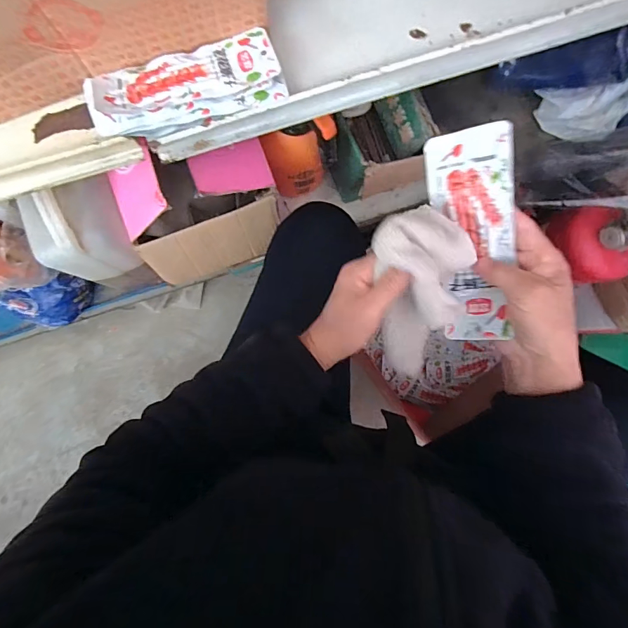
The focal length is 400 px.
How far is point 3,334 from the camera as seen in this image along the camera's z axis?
2.473 feet

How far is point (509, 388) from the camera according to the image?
13.55 inches

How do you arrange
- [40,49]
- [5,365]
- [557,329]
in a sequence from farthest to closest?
[5,365] → [40,49] → [557,329]

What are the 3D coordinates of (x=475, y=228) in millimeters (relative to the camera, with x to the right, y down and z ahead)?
(135, -71, 336)

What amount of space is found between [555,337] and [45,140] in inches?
19.78

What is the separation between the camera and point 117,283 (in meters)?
0.686

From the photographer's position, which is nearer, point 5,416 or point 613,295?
point 613,295

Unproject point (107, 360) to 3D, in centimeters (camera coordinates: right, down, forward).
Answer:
(-47.4, 10.6, 92.5)

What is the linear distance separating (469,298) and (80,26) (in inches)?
16.10

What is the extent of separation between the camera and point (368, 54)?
0.436m

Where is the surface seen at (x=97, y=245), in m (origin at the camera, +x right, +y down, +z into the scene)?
(-0.292, -0.092, 0.543)

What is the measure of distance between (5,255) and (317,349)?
0.499 m

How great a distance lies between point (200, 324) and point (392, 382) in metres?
0.458

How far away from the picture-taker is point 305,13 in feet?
1.378

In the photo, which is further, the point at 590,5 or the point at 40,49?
the point at 590,5

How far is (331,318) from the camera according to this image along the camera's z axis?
0.333 m

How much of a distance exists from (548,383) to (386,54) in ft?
1.229

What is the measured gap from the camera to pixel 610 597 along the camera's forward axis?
10.28 inches

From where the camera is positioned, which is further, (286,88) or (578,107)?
(578,107)

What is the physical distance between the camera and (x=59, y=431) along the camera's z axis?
2.956 ft

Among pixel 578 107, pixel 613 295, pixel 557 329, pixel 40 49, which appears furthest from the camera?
pixel 613 295

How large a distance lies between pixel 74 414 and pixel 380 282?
2.877ft

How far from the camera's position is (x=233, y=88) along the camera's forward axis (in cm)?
39.0
